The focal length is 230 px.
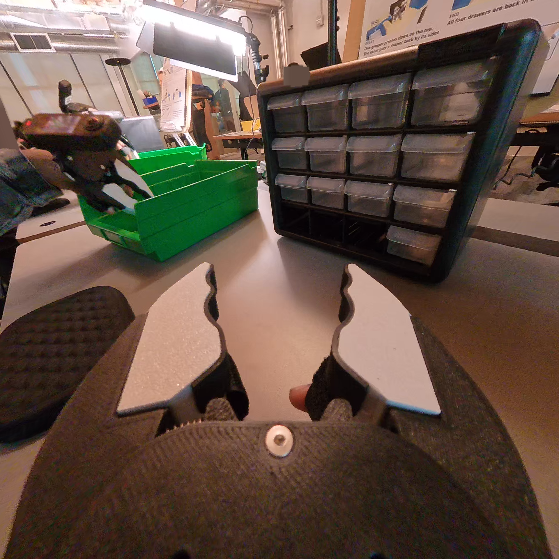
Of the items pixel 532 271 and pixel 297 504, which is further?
pixel 532 271

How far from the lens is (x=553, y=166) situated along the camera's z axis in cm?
133.9

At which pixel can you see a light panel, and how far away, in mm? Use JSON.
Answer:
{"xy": [193, 48], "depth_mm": 676}

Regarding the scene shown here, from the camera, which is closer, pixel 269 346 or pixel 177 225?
pixel 269 346

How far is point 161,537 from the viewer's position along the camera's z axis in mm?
38

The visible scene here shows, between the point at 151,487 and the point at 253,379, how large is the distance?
0.168 metres

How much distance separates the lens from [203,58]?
0.691 meters

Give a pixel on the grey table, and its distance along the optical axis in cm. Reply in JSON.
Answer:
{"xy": [272, 302], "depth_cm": 28.2}

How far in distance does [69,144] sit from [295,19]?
6.333 meters

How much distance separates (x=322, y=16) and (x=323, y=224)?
19.046 ft

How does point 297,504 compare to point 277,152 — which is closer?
point 297,504

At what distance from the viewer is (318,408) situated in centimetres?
17.3

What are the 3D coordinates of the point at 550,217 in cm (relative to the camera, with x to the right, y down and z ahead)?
(43.5, -10.0, 37.7)

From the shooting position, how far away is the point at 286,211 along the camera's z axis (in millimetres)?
403

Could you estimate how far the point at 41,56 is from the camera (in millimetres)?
4587

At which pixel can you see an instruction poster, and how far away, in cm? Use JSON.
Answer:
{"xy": [438, 21], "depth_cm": 33.2}

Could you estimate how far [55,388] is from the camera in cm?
19.7

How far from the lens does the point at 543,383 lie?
6.90 inches

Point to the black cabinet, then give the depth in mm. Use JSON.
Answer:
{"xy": [487, 146], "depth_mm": 186}

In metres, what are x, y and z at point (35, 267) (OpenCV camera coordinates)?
(-0.444, -0.021, 0.427)

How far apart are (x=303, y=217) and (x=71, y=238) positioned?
20.67 inches
